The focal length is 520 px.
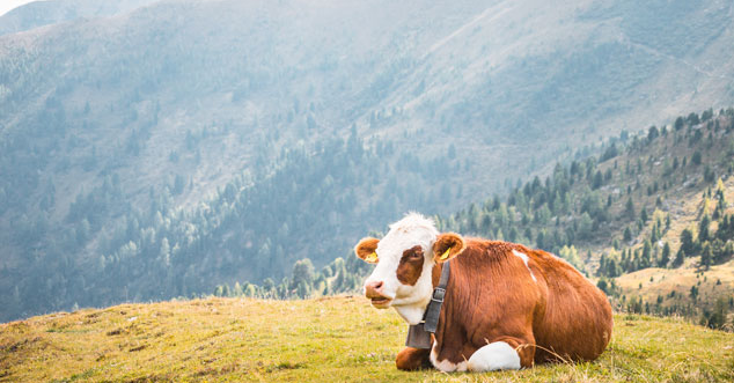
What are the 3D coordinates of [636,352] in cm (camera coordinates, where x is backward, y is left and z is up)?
(-1052, -552, -331)

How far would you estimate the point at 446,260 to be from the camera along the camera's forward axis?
9251mm

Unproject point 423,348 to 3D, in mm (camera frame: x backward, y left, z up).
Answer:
(-9401, -1024, -2872)

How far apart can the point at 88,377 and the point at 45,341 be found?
20.2 feet

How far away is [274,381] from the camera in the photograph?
10.4m

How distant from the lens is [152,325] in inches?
815

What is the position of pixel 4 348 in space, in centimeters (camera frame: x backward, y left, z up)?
(-1971, 1366, -594)

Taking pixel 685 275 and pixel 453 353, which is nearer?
pixel 453 353

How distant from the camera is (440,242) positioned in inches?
344

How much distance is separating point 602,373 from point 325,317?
12.7 m

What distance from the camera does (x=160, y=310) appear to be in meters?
23.3

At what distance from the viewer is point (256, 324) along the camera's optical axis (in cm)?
1822

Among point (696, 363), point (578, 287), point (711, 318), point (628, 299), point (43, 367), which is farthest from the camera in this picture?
point (628, 299)

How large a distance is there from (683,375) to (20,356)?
68.2 feet

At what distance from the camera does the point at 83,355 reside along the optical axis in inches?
706

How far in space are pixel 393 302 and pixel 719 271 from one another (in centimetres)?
8627

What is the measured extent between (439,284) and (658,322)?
12484mm

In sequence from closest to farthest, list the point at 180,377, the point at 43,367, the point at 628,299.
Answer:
1. the point at 180,377
2. the point at 43,367
3. the point at 628,299

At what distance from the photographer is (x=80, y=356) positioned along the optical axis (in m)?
17.8

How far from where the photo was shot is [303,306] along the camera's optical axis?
23088 mm

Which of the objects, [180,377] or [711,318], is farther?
[711,318]

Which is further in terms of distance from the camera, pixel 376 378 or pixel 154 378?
pixel 154 378

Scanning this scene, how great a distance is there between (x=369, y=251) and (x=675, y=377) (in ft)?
16.6
